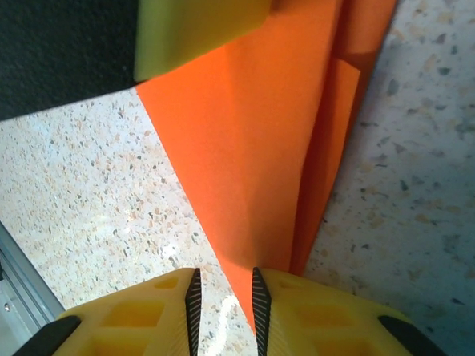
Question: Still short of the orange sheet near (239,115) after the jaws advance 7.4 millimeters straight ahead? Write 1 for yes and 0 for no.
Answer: 1

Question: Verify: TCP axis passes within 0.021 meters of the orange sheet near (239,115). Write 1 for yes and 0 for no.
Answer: 0

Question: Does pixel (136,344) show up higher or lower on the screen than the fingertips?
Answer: lower

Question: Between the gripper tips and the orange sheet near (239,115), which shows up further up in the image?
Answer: the orange sheet near (239,115)

